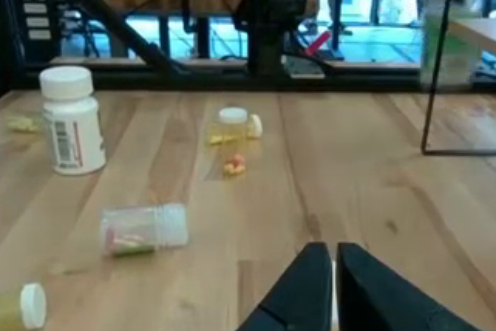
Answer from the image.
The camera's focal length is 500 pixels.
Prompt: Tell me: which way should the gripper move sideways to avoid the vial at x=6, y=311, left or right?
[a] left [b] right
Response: b

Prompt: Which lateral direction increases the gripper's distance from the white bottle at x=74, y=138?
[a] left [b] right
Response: b

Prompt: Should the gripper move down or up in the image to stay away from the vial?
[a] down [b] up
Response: b

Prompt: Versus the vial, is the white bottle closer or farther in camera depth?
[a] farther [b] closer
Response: a

